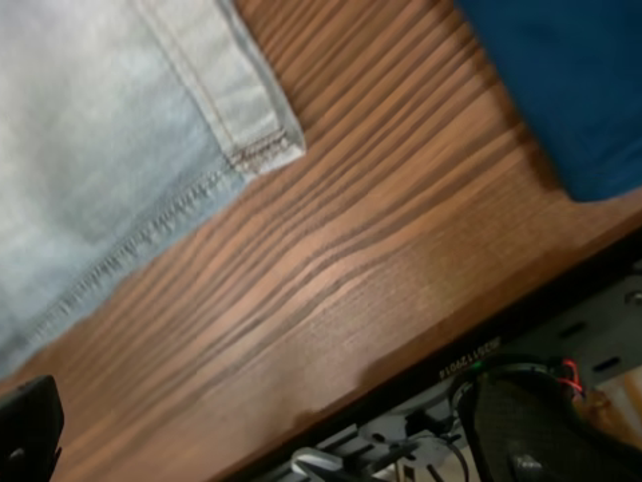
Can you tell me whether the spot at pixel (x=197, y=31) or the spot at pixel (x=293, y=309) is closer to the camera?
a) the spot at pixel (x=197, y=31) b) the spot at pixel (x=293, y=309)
a
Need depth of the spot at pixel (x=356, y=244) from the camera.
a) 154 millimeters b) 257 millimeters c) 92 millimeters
b
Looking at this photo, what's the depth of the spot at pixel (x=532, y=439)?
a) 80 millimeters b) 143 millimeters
a
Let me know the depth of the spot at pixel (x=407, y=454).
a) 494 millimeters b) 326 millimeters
b
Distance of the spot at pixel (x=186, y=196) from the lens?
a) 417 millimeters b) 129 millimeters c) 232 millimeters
c
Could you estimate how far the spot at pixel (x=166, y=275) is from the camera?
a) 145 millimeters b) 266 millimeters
b
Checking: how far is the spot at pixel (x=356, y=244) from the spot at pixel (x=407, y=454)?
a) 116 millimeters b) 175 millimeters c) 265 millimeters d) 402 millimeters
b
